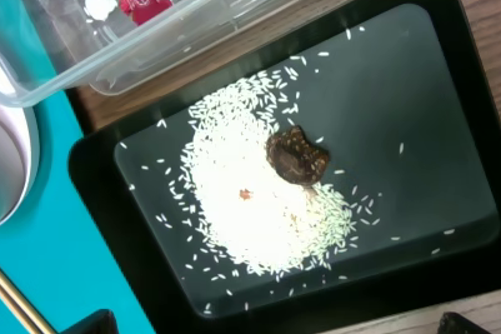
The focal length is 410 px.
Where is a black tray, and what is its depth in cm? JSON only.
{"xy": [396, 91], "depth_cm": 25.7}
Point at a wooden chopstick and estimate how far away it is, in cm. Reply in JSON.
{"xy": [26, 323], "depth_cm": 39.0}
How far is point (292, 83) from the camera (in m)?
0.270
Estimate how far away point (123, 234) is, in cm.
31.2
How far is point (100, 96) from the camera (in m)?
0.309
